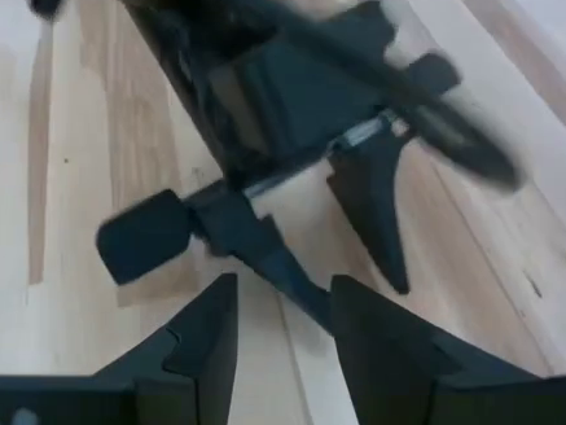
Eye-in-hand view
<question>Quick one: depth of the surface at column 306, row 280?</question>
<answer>7.7 inches</answer>
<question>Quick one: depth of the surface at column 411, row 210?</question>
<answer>10.2 inches</answer>
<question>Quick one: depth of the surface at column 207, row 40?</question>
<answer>5.4 inches</answer>
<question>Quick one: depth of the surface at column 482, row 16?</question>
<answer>14.0 inches</answer>
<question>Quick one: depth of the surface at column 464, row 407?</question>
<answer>2.1 inches</answer>
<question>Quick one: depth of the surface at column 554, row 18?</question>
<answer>13.9 inches</answer>
